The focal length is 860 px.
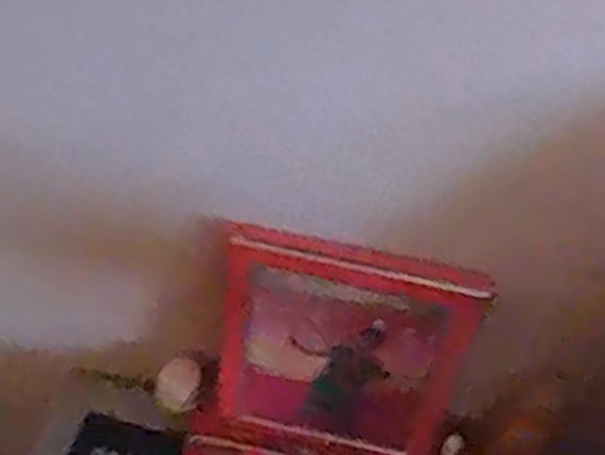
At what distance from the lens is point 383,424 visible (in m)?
0.704

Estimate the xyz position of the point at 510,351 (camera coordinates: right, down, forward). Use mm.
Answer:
(172, 103, 712)

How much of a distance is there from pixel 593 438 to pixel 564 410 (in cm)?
3.6

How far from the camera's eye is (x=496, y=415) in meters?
0.717

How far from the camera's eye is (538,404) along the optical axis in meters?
0.719

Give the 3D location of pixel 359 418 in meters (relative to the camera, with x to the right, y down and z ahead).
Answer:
(0.047, 0.158, 0.707)

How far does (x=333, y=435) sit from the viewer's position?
71.6cm

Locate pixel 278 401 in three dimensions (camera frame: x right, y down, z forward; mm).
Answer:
(-19, 144, 711)

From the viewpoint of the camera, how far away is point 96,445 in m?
0.779

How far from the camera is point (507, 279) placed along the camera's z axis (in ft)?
2.264

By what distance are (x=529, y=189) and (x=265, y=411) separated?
0.922ft

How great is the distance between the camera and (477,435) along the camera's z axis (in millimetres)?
721

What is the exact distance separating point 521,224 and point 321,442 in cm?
24.4

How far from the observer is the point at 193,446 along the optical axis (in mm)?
722

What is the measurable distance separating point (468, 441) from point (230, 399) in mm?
203

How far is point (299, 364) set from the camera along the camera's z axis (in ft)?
2.252

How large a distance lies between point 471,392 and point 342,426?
0.111 m
